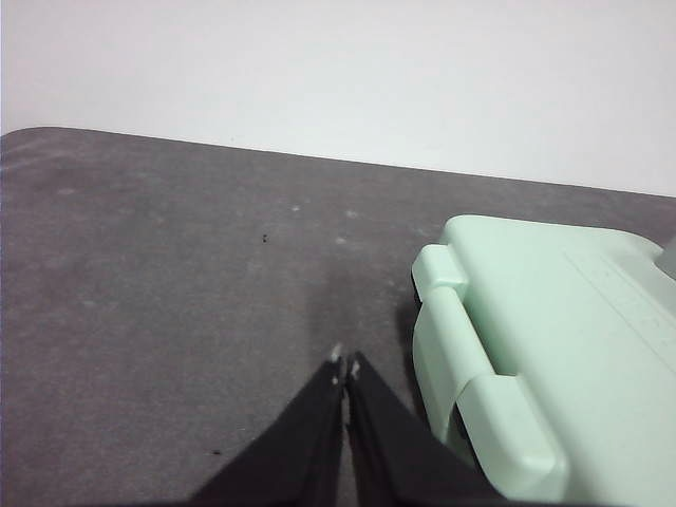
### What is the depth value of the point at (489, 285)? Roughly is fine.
27 cm

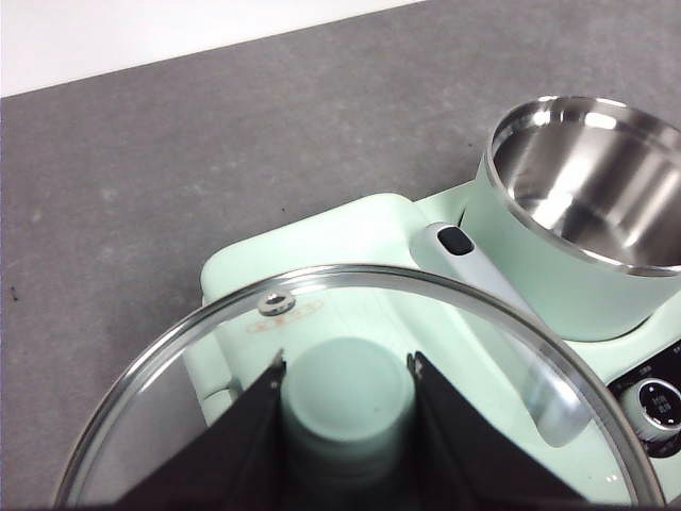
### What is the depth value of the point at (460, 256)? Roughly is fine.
28 cm

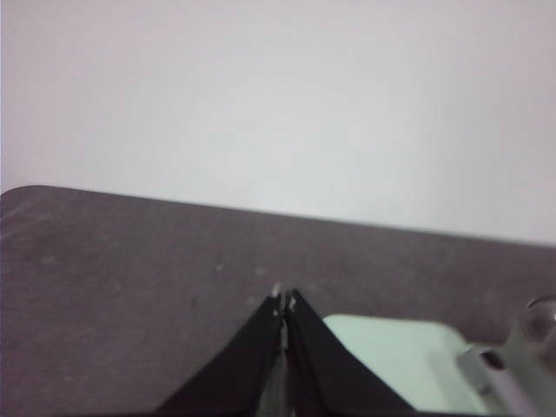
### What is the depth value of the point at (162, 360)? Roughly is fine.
44 cm

